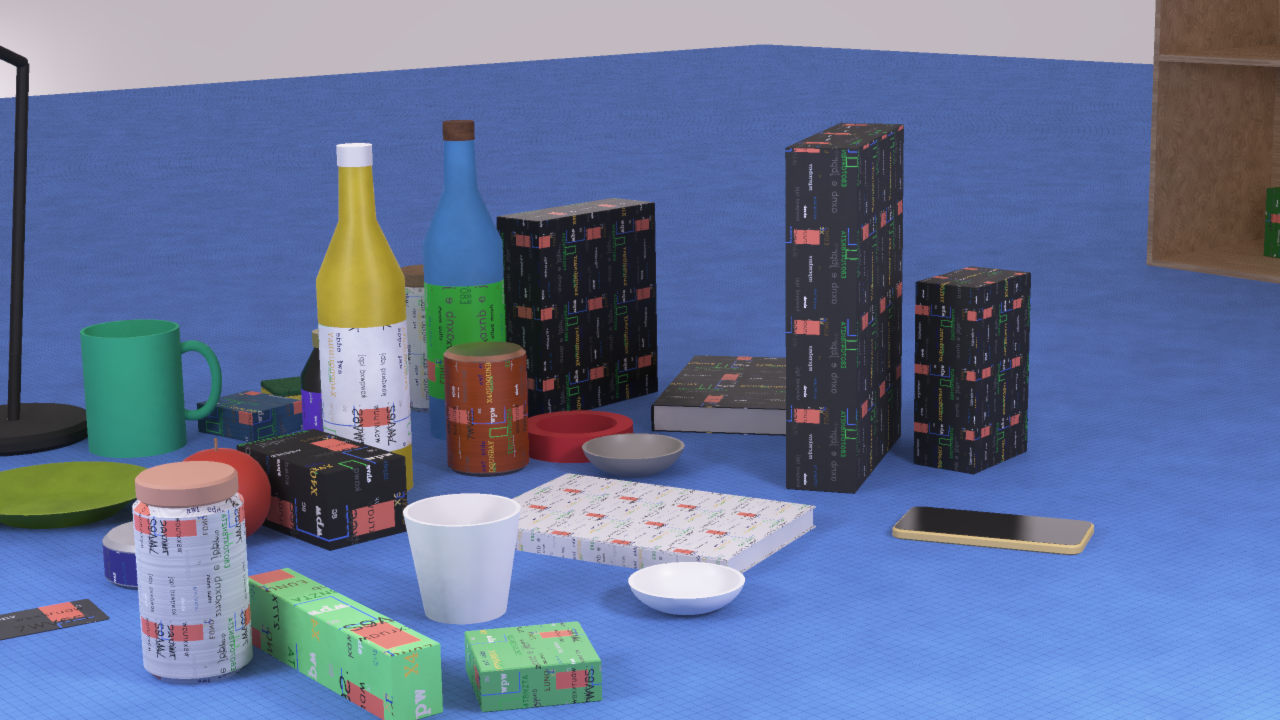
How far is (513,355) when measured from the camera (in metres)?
1.831

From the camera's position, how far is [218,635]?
52.99 inches

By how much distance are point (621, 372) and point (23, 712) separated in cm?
91.2

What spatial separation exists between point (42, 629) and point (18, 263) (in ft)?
2.084

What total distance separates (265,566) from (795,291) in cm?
49.7

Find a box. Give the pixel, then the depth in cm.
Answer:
(971,368), 180.4 cm

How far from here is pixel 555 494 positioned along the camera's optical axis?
1.718 meters

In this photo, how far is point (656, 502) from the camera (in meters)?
1.690

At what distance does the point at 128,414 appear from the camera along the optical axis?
75.68 inches

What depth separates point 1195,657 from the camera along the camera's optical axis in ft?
4.489

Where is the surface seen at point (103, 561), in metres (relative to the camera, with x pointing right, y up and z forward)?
(-0.420, -0.158, 1.617)

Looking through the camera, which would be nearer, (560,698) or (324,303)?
(560,698)

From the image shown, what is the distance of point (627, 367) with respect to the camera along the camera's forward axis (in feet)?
6.957

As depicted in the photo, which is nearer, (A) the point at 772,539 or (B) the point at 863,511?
(A) the point at 772,539

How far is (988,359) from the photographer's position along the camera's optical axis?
1.817 m

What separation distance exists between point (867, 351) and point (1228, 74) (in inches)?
53.36

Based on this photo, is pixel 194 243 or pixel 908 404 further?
pixel 194 243

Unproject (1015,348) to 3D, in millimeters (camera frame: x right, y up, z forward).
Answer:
(337, 10, 1854)
